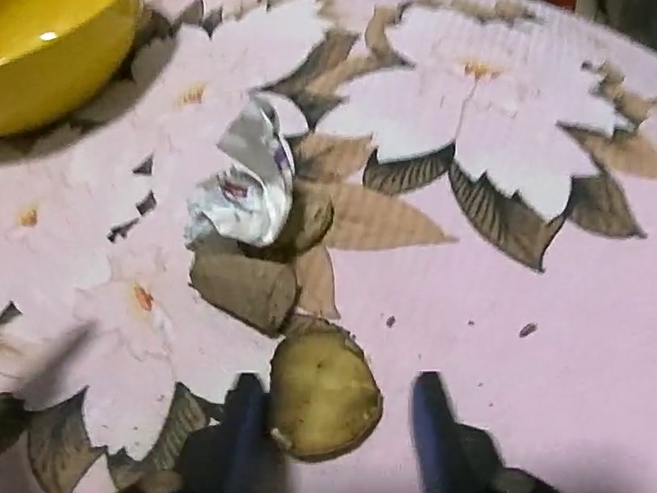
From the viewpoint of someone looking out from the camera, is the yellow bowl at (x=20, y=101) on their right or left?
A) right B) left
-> B
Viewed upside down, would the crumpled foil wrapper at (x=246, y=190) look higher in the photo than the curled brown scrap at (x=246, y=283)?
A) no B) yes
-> A
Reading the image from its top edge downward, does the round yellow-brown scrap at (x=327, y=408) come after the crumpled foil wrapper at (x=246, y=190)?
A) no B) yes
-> B
